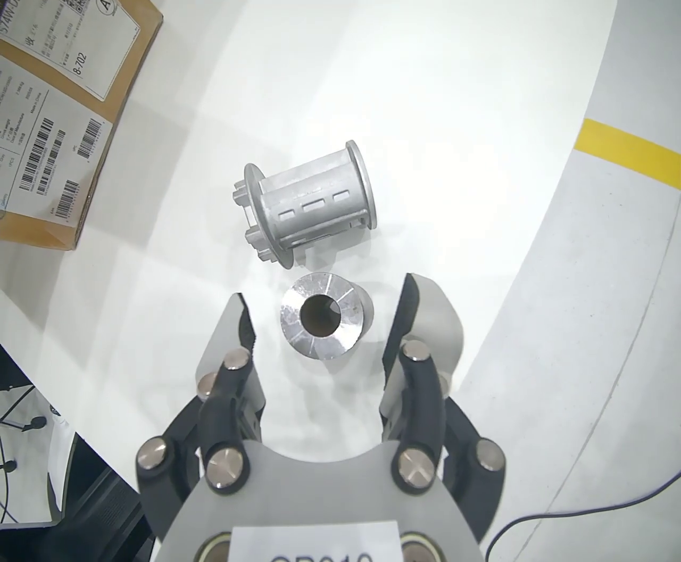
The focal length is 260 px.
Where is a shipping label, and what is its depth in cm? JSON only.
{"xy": [52, 159], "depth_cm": 19.3}
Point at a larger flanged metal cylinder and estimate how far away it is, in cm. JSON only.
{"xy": [306, 207], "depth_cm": 12.6}
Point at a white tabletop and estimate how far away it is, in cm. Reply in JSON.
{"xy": [425, 106], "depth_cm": 15.7}
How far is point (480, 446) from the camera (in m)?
0.07
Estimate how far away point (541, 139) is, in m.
0.14
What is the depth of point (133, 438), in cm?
21.7
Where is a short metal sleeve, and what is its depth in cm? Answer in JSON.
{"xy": [295, 332], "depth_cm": 12.1}
